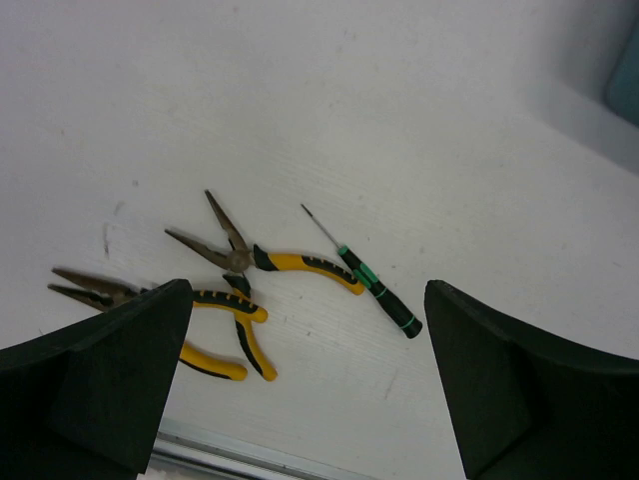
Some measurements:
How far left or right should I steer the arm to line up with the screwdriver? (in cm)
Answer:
5.0 cm right
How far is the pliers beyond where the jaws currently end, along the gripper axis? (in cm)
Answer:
6.7 cm
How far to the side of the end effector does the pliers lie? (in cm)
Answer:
6.6 cm left
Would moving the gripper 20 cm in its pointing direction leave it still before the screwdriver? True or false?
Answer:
false
